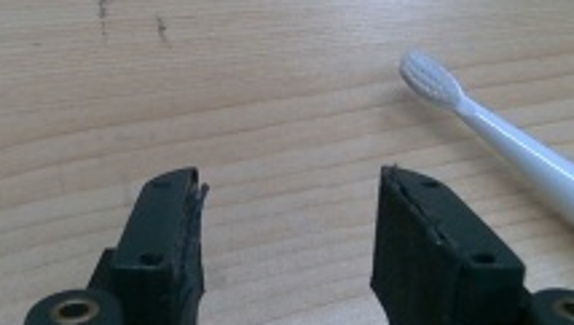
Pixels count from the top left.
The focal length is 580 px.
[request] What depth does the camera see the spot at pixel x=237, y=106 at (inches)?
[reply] 7.8 inches.
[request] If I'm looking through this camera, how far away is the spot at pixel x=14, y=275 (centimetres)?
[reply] 15.2 centimetres.
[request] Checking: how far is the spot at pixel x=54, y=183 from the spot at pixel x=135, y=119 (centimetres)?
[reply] 3.4 centimetres.
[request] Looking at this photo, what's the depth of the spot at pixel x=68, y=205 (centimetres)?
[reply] 16.7 centimetres.
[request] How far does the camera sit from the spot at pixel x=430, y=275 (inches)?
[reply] 3.3 inches.
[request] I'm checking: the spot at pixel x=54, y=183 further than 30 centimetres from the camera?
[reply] No.
